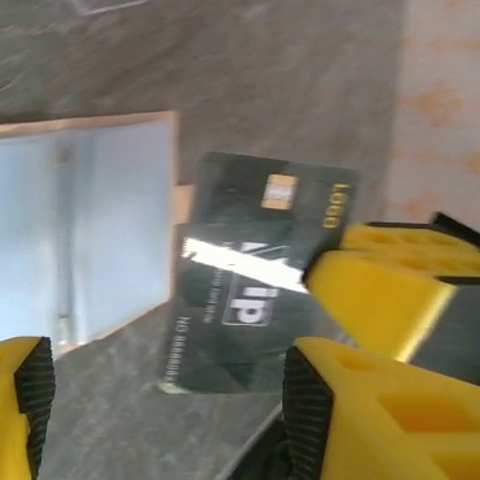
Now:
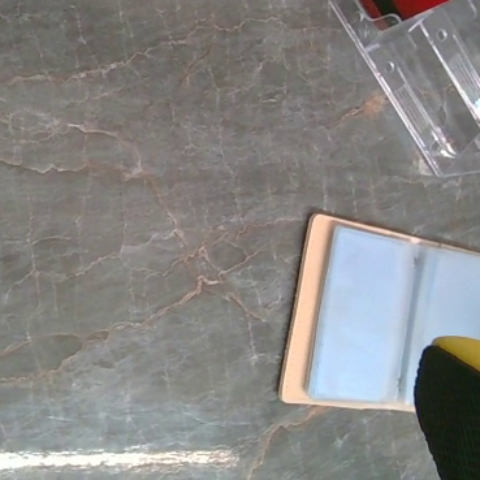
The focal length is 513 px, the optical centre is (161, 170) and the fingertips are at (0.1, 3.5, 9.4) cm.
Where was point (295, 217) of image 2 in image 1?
out of view
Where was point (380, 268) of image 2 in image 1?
[4, 185]
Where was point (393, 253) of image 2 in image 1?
[24, 157]
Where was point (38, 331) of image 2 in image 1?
out of view
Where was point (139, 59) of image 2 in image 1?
out of view
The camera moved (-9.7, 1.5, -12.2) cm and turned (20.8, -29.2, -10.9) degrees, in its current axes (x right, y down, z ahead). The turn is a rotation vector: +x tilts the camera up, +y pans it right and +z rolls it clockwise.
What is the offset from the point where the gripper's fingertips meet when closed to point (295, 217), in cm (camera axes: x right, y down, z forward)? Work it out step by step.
Match in image 1: out of view, so can't triangulate
Estimated depth ≈ 28.8 cm
Right of the camera = (x - centre x) * depth / focal length = (295 - 161) * 28.8 / 513 = 7.5 cm
Down from the camera = (y - centre y) * depth / focal length = (217 - 170) * 28.8 / 513 = 2.6 cm
From the fingertips = (right, down, depth) - fingertips = (7.5, 2.6, 28.8) - (0.1, 3.5, 9.4) = (7.4, -0.9, 19.4) cm
Would closing now pinch that exact spot? no
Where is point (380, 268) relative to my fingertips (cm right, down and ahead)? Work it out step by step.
Match in image 1: (4, 185)
Lens distortion: small
With the camera's turn undone = (4, 185) rotated by (-20.8, 29.2, 10.9) degrees = (252, 376)
Parallax in x = 252 - 380 = -128 px
Pixels from centre = 252 - 161 = 91 px
Depth = (focal length * move right - pixels from centre * move ahead) / parallax = (513 * (-9.7) - 91 * (-12.2)) / (-128) = (-4976.1 - (-1110.2)) / (-128) = -3865.9 / (-128) = 30.2 cm
Right of the camera = (x - centre x) * depth / focal length = (380 - 161) * 30.2 / 513 = 12.9 cm
Down from the camera = (y - centre y) * depth / focal length = (268 - 170) * 30.2 / 513 = 5.8 cm
From the fingertips = (right, down, depth) - fingertips = (12.9, 5.8, 30.2) - (0.1, 3.5, 9.4) = (12.8, 2.3, 20.8) cm
Would closing now pinch that exact spot? no
